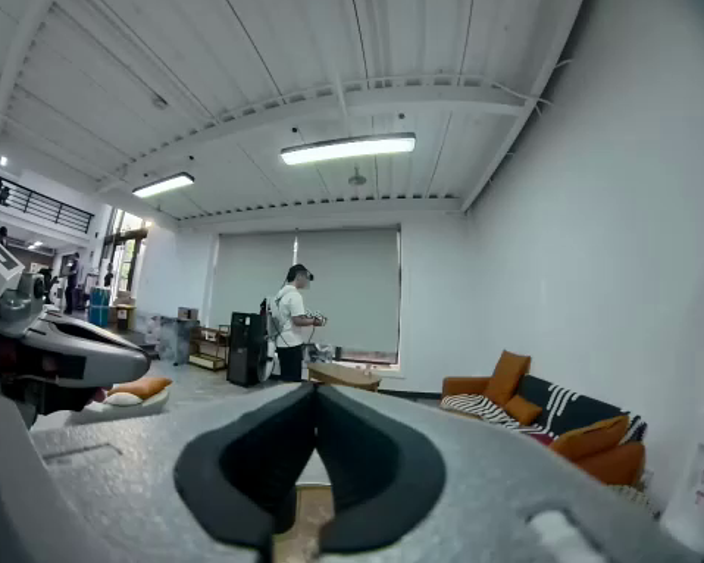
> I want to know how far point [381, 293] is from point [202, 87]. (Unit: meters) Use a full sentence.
distance from point [381, 293] to point [202, 87] is roughly 3.31 meters
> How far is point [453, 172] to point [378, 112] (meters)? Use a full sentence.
distance from point [453, 172] to point [378, 112] is roughly 1.55 meters
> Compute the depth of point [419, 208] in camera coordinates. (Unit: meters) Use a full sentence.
Point [419, 208] lies at roughly 3.27 meters from the camera.
